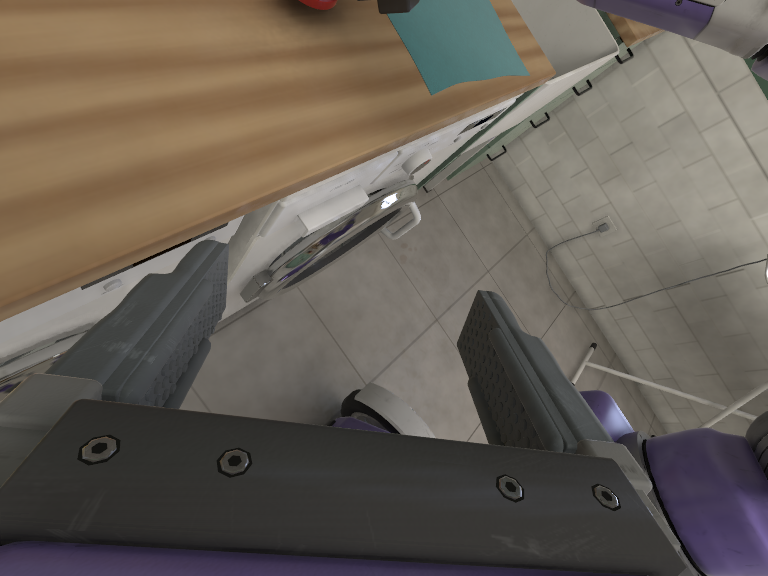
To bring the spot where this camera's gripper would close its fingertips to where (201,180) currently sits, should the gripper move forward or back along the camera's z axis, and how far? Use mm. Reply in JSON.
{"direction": "forward", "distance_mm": 166}

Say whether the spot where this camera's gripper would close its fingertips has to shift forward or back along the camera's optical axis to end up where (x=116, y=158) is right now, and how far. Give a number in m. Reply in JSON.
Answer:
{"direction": "forward", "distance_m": 0.137}

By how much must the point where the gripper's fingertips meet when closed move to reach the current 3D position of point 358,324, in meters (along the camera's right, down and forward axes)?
(-0.080, 0.127, 1.240)

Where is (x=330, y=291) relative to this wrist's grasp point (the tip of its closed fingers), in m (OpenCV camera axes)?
(-0.177, 0.008, 1.220)

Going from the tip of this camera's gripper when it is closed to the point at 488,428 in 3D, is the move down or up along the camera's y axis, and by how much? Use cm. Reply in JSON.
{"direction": "down", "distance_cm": 4.0}

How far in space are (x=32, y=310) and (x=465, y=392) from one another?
143.5 centimetres

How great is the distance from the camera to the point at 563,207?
1.996 m

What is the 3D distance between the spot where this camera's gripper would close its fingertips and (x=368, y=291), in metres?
1.305

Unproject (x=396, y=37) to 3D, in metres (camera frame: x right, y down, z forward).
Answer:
(0.017, -0.332, 0.513)

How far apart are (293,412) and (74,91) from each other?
1041 millimetres

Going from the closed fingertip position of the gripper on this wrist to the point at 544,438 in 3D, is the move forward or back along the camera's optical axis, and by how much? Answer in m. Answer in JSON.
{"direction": "back", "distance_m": 0.060}

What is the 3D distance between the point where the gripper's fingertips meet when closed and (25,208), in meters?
0.249

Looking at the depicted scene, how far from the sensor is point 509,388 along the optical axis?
117 millimetres

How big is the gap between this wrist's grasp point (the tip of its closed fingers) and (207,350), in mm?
55

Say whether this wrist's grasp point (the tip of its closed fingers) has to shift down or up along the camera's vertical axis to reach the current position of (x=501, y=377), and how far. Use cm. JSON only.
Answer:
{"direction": "down", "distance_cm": 2.5}

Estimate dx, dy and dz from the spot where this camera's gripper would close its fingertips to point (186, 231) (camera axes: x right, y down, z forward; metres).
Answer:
(-0.144, -0.049, 0.154)

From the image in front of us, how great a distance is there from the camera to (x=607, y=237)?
1.927 metres

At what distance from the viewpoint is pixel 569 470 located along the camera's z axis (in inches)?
2.72

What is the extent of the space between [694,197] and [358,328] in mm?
1501

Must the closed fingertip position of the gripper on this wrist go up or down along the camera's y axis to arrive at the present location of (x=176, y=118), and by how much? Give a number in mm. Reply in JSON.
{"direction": "up", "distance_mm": 145}
